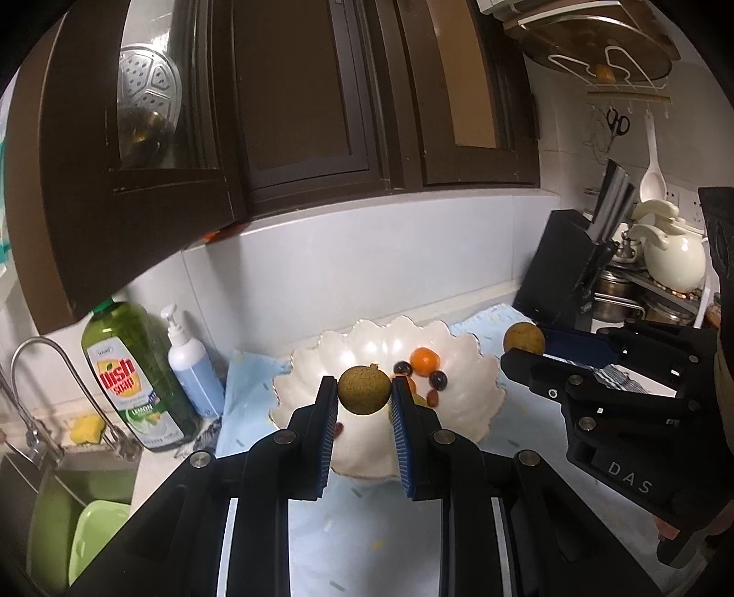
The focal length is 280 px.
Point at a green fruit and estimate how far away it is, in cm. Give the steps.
Pixel: (363, 388)
Edges: (361, 365), (367, 414)
Size in pixels = √((367 − 361)² + (414 − 365)²) = 49 px
Real size ≈ 2.1 cm
Depth = focal length × real size / size in pixels = 280 × 2.1 / 49 = 12.0 cm
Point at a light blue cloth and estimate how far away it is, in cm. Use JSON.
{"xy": [363, 542], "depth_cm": 20.6}
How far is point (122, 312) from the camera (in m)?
0.26
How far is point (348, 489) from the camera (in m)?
0.26
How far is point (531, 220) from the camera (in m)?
0.51
